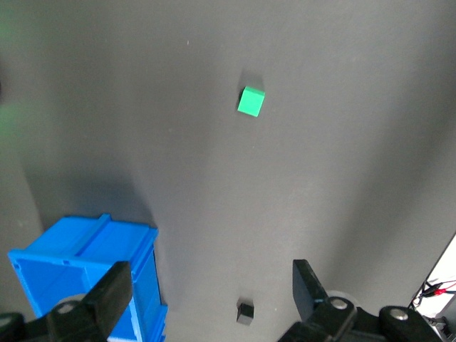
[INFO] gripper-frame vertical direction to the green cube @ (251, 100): up
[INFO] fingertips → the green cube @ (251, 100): 342 mm
